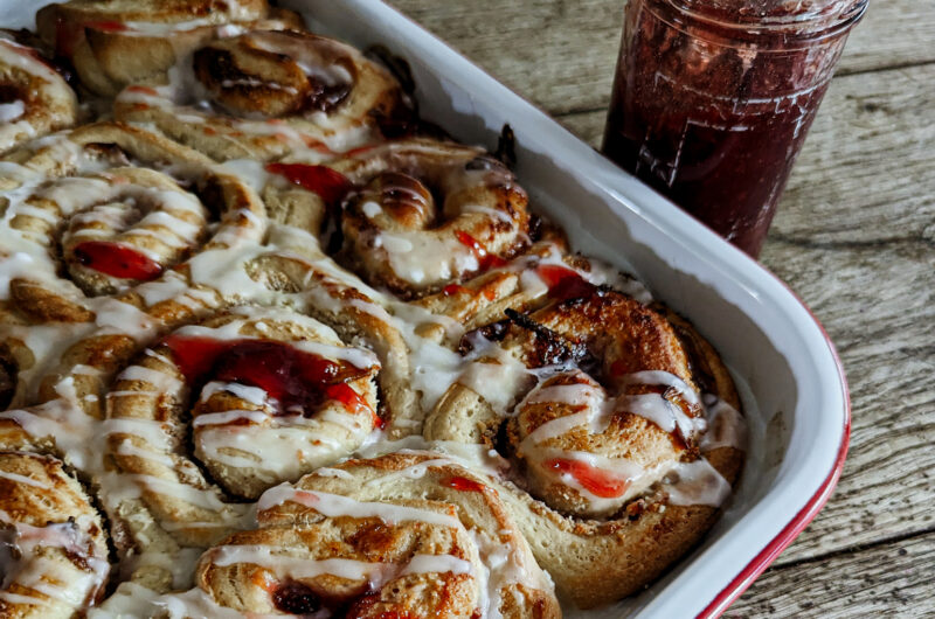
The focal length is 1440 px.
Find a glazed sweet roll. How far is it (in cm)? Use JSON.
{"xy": [379, 548], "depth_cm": 32.1}
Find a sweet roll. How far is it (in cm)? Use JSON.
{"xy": [269, 98], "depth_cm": 43.3}
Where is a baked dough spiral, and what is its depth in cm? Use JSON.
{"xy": [601, 431], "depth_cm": 35.5}
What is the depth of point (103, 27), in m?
0.443
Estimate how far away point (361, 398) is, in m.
0.356
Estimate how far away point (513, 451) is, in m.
0.360
